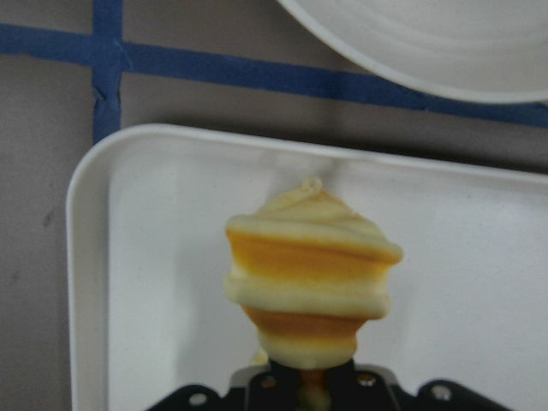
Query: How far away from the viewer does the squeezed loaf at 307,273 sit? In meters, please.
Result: 0.124 meters
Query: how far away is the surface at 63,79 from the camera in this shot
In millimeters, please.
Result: 142 millimeters
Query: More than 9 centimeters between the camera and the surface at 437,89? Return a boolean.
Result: True
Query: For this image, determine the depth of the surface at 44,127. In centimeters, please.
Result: 14.7 centimeters
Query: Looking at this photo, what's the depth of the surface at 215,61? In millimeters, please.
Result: 142 millimeters
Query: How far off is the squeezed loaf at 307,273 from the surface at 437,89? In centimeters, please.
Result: 6.8 centimeters
